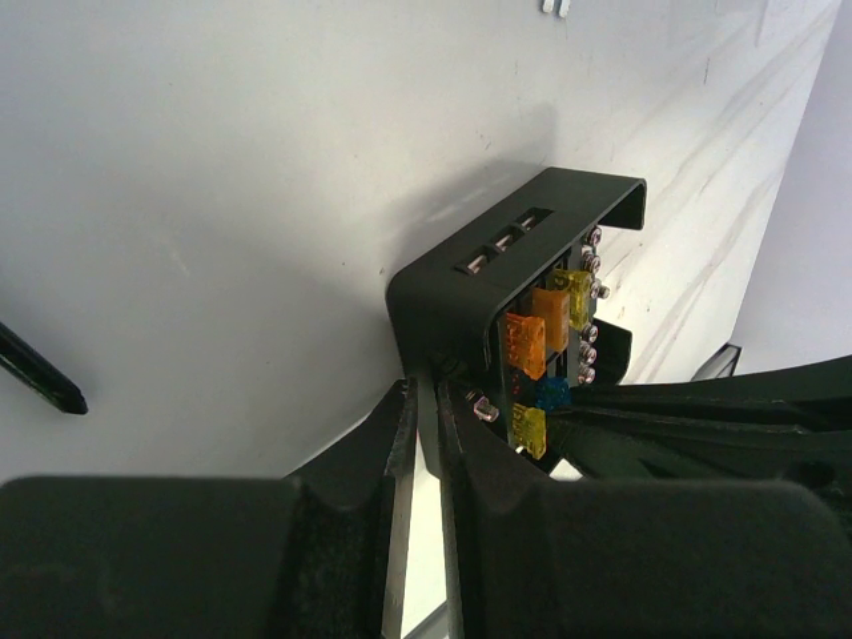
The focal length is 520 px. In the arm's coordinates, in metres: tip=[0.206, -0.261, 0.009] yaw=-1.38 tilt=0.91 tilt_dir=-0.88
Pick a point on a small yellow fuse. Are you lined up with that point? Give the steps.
Small yellow fuse: pixel (527, 420)
Going straight down, the gripper lands at: (403, 384)
Gap right in the image ≈ 0.025 m
Gap up in the image ≈ -0.014 m
Image right, in the arm's axes = (cos(yaw), sin(yaw)) = (cos(-1.38), sin(-1.38)) = (0.190, -0.982)
Image up, in the arm's axes = (-sin(yaw), cos(yaw)) = (0.982, 0.190)
Move = gap right × image right + gap up × image up = 0.025 × (0.190, -0.982) + (-0.014) × (0.982, 0.190) = (-0.009, -0.027) m
Target = tip + move = (0.206, -0.261) + (-0.009, -0.027) = (0.197, -0.288) m
Length of the move = √((-0.009)² + (-0.027)²) = 0.028 m
Lined up (within 0.02 m)? 0.028 ≥ 0.02, so no
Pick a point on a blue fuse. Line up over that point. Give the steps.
Blue fuse: pixel (551, 389)
Going straight down, the gripper lands at: (403, 384)
Gap right in the image ≈ 0.039 m
Gap up in the image ≈ -0.010 m
Image right, in the arm's axes = (cos(yaw), sin(yaw)) = (cos(-1.38), sin(-1.38)) = (0.190, -0.982)
Image up, in the arm's axes = (-sin(yaw), cos(yaw)) = (0.982, 0.190)
Move = gap right × image right + gap up × image up = 0.039 × (0.190, -0.982) + (-0.010) × (0.982, 0.190) = (-0.002, -0.040) m
Target = tip + move = (0.206, -0.261) + (-0.002, -0.040) = (0.204, -0.301) m
Length of the move = √((-0.002)² + (-0.040)²) = 0.040 m
Lined up already (within 0.02 m)? 0.040 ≥ 0.02, so no
